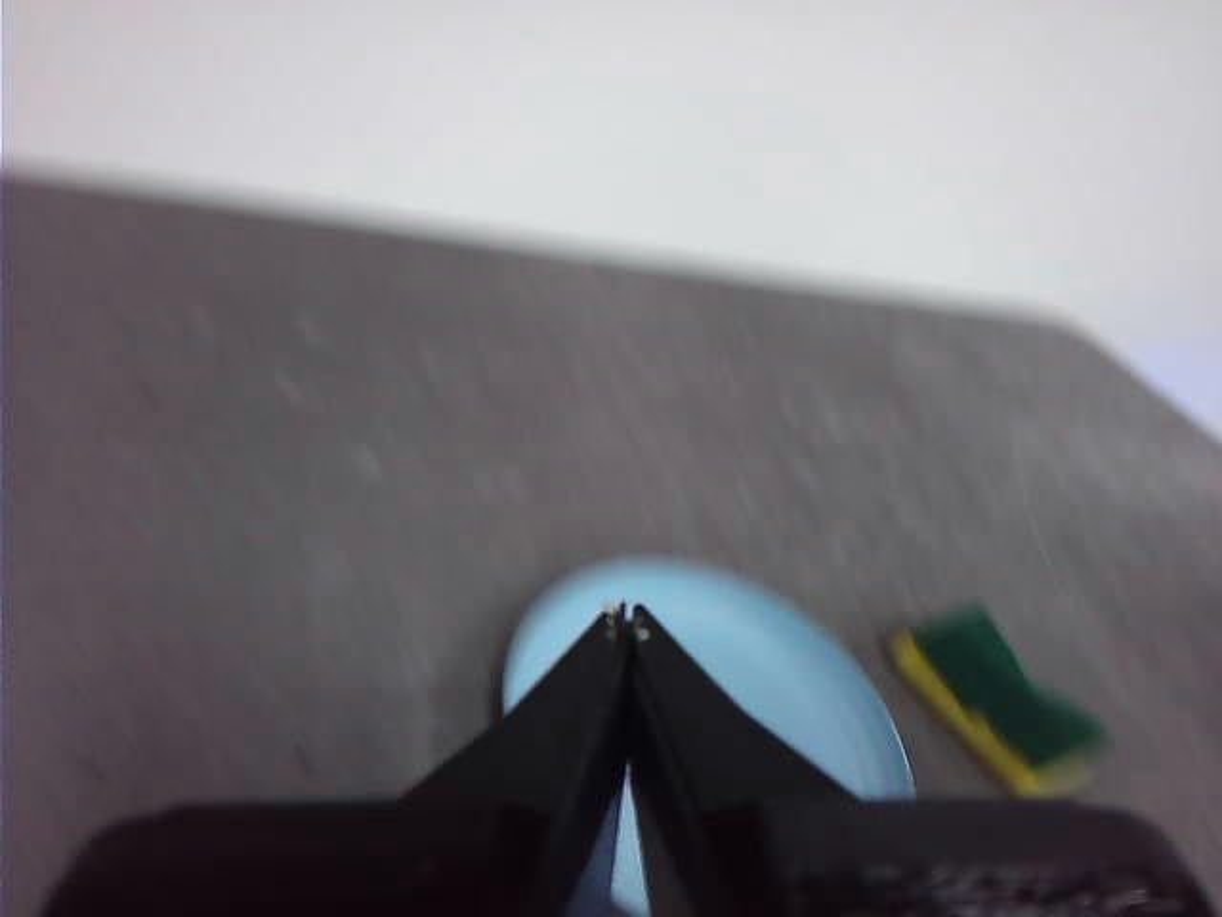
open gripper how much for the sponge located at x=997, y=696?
Approx. 5.1 centimeters
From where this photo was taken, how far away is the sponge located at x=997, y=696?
Approx. 48.4 centimeters
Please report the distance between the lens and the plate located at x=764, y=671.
Approx. 46.3 centimeters
